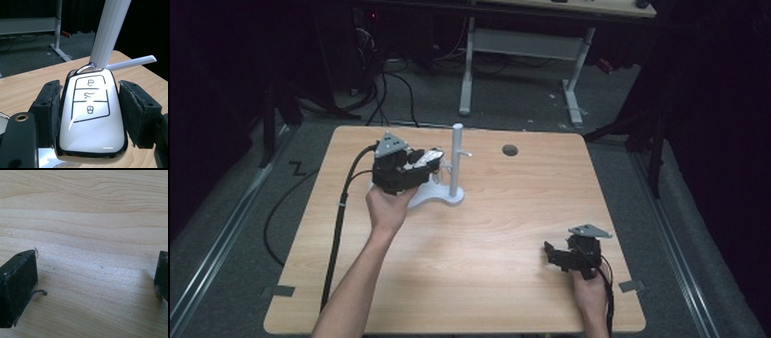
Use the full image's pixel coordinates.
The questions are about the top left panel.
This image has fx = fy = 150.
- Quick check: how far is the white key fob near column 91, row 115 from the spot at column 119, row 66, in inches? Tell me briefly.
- Straight line: 3 in.
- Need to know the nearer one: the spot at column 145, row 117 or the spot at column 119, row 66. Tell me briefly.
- The spot at column 145, row 117 is nearer the lens.
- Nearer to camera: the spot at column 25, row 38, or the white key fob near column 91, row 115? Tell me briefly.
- The white key fob near column 91, row 115, I think.
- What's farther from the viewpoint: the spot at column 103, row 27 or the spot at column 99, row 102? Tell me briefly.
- Probably the spot at column 103, row 27.
